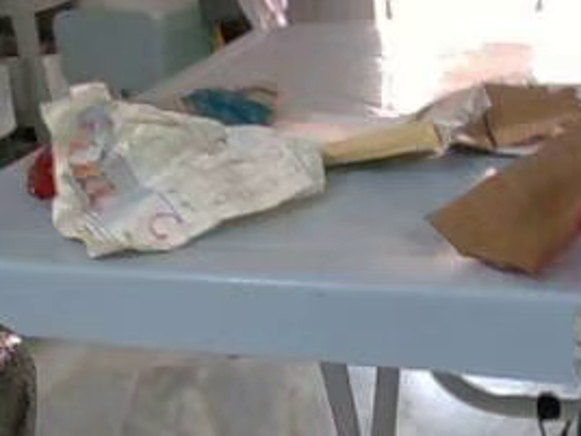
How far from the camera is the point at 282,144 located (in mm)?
493

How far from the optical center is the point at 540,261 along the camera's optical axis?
14.69 inches

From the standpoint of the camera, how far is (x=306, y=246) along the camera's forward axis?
426 mm

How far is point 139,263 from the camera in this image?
16.31 inches

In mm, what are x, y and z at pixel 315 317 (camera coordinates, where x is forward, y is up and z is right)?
(382, -44, 10)

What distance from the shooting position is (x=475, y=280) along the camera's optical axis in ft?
1.241

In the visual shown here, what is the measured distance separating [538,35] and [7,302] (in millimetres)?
657

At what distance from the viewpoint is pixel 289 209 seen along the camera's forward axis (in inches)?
18.87

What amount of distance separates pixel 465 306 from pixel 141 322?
14.7cm

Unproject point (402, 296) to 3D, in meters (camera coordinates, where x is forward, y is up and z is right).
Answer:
(0.373, -0.033, 0.047)

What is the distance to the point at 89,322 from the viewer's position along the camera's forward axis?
1.354 ft

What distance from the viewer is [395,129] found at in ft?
1.645

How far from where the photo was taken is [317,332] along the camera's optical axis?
1.257ft

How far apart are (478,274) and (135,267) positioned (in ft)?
0.511

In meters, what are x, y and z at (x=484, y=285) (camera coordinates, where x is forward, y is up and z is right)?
(0.372, -0.029, 0.081)
